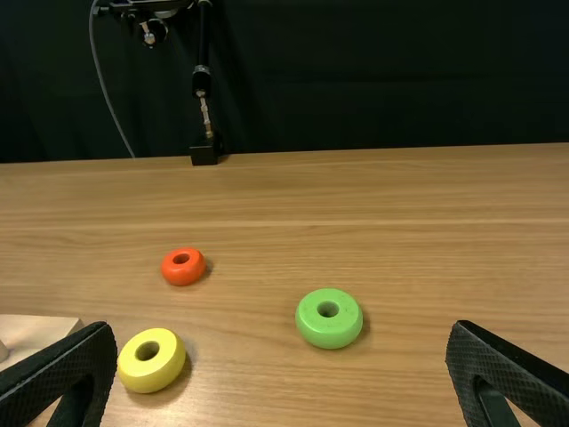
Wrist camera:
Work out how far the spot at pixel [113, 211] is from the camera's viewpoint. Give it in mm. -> 492 mm
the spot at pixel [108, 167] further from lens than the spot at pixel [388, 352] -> yes
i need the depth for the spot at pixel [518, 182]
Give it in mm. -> 456 mm
